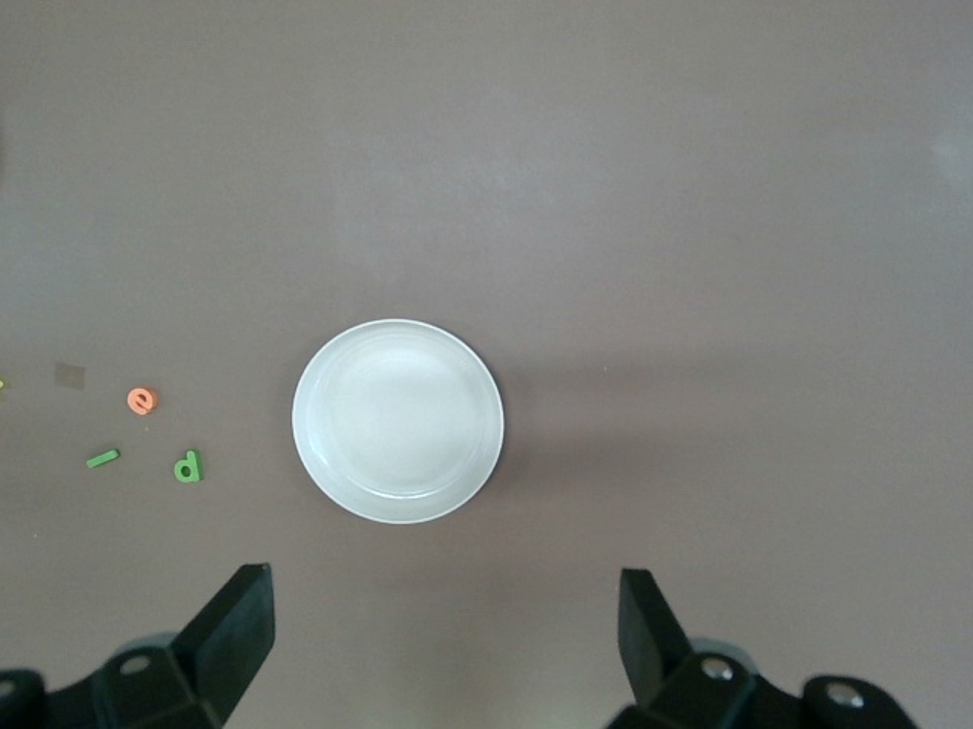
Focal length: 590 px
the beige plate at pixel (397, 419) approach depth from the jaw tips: 40.6 centimeters.
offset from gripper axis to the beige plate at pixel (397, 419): Left 7.5 centimeters; down 3.9 centimeters.
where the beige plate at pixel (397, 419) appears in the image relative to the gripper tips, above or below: Above.
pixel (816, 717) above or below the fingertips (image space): Below.
